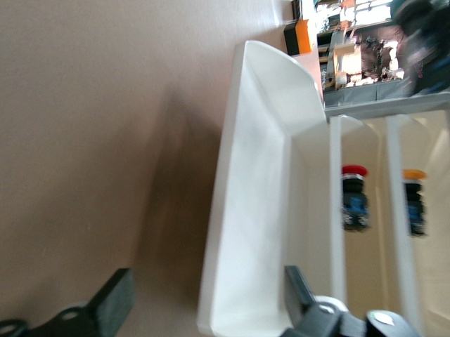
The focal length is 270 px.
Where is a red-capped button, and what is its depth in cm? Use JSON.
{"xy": [360, 170], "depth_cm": 33.1}
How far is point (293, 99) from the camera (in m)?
0.34
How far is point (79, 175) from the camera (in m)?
0.20
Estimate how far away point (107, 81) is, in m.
0.22
